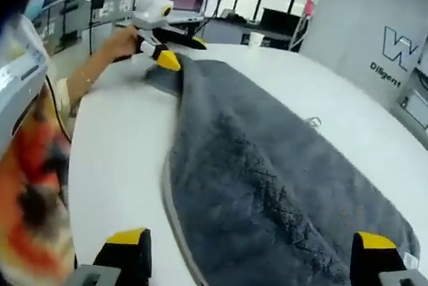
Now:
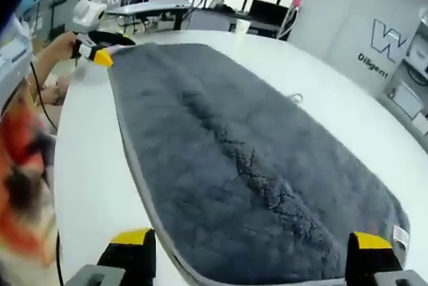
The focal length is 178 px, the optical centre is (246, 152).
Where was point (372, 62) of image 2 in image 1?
[384, 71]
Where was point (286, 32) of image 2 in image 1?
[298, 42]
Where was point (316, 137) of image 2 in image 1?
[334, 165]
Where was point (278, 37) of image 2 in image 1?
[290, 47]
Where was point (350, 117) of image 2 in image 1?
[366, 137]
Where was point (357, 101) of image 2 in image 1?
[372, 117]
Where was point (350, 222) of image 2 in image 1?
hidden
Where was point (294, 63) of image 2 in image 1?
[310, 79]
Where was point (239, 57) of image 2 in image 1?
[256, 75]
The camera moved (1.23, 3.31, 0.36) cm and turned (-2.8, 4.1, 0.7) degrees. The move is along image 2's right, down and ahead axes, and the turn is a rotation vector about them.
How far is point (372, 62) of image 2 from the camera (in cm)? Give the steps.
Same point in image 1: (384, 71)
Lens distortion: too large to triangulate
Estimated depth ~ 180.5 cm
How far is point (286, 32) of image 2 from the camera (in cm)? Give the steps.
Same point in image 1: (298, 42)
Lens distortion: too large to triangulate
Estimated depth ~ 231.0 cm
